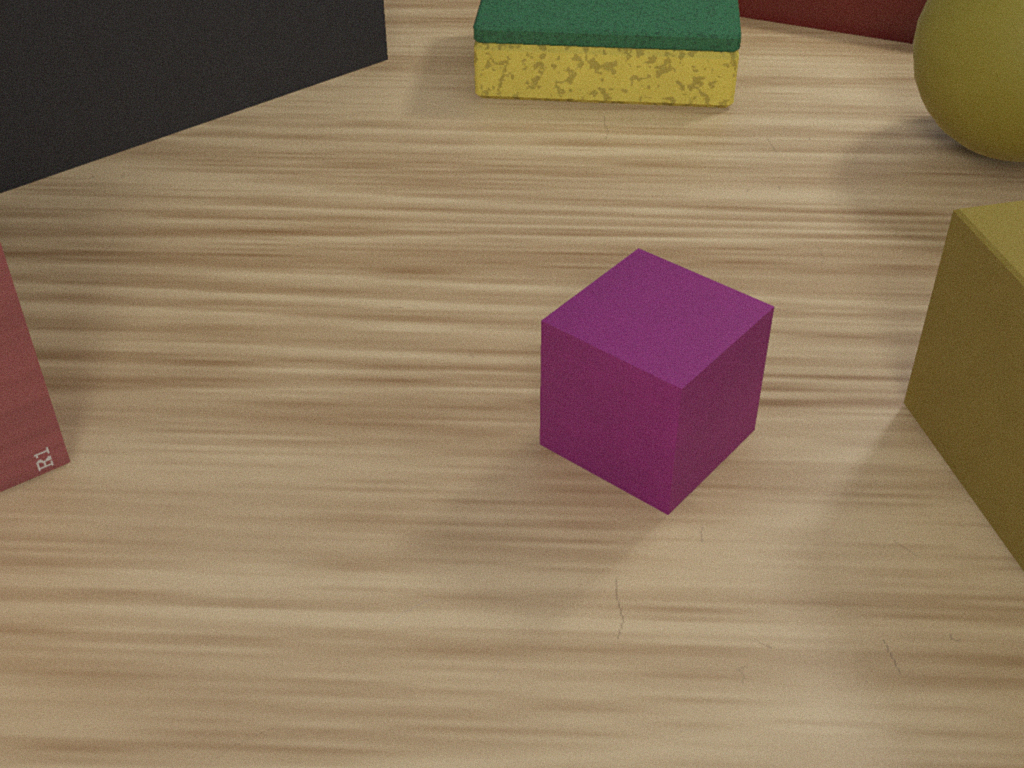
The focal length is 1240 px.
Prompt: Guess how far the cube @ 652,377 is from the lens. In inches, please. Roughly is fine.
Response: 10

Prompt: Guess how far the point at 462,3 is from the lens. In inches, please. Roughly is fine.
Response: 19

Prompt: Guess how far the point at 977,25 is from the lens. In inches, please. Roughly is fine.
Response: 14

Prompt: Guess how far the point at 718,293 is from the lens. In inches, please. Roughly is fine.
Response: 11

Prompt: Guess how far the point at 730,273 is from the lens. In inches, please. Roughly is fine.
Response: 13

